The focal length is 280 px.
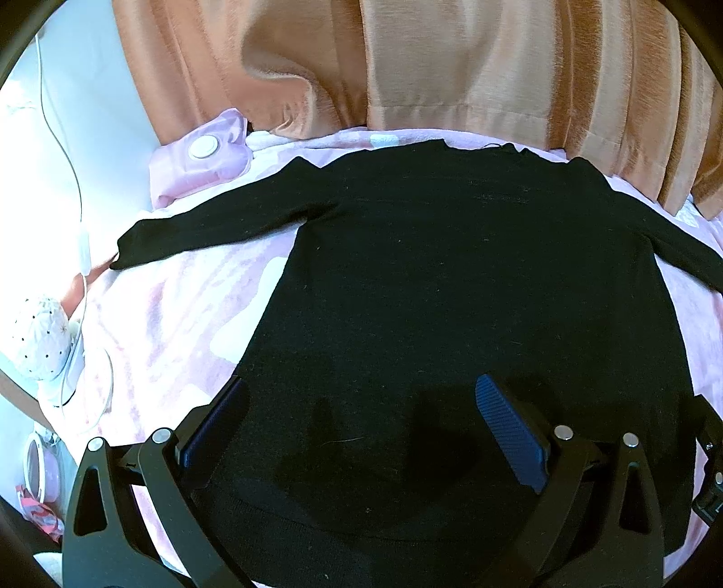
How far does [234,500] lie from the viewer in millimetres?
132

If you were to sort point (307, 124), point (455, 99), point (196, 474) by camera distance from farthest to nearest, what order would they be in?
point (307, 124), point (455, 99), point (196, 474)

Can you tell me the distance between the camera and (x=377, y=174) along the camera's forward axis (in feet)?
1.099

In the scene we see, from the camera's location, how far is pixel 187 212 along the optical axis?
0.361m

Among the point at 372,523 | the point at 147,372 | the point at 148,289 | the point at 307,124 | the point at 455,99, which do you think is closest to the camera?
the point at 372,523

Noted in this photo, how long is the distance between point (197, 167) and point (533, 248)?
52.3 cm

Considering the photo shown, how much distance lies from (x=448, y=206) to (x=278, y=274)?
0.629 feet

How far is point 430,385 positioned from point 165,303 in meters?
0.281

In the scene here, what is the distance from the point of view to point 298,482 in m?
0.141

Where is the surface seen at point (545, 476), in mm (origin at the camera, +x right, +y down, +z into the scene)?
(52, 51, 53)

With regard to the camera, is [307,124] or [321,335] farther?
[307,124]

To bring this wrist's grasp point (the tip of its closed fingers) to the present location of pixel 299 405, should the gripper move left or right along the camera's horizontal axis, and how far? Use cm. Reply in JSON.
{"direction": "left", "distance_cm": 4.3}

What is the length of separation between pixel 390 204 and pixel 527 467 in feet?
0.918

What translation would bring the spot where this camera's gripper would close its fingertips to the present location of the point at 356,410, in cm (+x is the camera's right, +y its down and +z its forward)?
(-0.4, 4.0, 3.8)

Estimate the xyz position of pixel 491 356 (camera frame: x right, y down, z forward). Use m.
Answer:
(0.090, 0.043, 0.176)

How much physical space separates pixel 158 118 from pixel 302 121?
34.8 cm

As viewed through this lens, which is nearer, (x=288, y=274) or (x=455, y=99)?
(x=288, y=274)

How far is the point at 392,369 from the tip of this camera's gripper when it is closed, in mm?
59

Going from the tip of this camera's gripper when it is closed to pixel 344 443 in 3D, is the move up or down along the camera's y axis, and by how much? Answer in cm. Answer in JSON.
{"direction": "down", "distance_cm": 5.8}

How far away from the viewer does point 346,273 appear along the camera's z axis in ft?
0.797

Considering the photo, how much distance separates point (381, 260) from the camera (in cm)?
24.7

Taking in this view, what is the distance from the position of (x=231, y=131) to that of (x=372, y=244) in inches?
15.04

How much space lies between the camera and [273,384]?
0.186 m

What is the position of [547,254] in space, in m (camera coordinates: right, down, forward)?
(0.179, -0.040, 0.222)

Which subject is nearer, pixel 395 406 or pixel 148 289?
pixel 395 406

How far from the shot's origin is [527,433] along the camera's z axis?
0.222 feet

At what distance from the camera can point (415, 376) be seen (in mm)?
178
